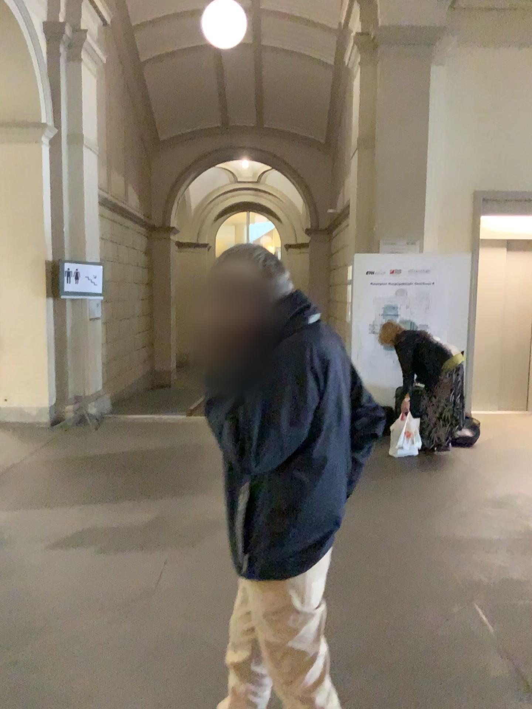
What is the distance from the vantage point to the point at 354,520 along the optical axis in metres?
4.00

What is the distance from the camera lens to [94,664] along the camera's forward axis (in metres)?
2.40

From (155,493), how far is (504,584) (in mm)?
2469

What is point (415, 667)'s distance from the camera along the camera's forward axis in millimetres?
2416

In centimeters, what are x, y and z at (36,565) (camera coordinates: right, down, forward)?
(-128, 118, 327)

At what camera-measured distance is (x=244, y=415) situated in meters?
1.37

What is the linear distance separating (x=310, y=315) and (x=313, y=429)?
11.8 inches

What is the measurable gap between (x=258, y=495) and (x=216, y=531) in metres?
2.41

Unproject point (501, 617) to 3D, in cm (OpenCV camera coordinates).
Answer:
(111, 125, 279)

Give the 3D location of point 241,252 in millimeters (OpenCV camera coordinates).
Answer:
(-66, -256, 1503)

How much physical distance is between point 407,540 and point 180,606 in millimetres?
1534

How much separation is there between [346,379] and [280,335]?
8.0 inches

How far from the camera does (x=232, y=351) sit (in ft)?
4.88

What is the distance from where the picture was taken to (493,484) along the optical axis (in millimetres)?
4746

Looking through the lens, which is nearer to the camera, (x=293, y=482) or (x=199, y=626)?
(x=293, y=482)

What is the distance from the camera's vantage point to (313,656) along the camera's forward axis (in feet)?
5.04

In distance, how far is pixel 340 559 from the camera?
11.1 feet

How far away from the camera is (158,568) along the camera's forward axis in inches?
128

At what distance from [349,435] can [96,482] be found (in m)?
3.51
